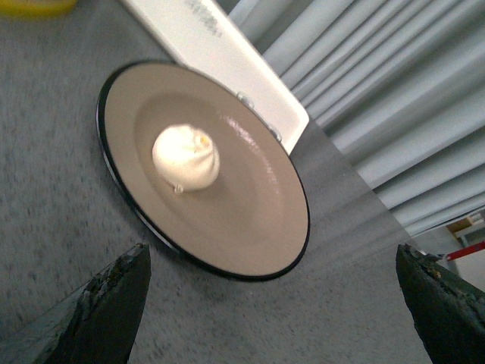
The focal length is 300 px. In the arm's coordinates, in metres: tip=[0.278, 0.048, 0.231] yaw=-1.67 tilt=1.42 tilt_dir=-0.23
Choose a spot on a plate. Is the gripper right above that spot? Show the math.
Plate: at (243, 227)
Spot straight below the gripper: (101, 359)
Offset right in the image ~ 0.075 m
Offset up in the image ~ 0.117 m
Image right, in the arm's axes = (cos(yaw), sin(yaw)) = (cos(-1.67), sin(-1.67)) = (-0.099, -0.995)
Image up, in the arm's axes = (-sin(yaw), cos(yaw)) = (0.995, -0.099)
Move = offset right * image right + offset up * image up = 0.075 * (-0.099, -0.995) + 0.117 * (0.995, -0.099) = (0.109, -0.086) m
New position = tip + move = (0.278, 0.048) + (0.109, -0.086) = (0.387, -0.038) m
Distance to move = sqrt(0.109**2 + (-0.086)**2) = 0.139 m
Lined up (within 0.02 m)? 0.139 >= 0.02, so no
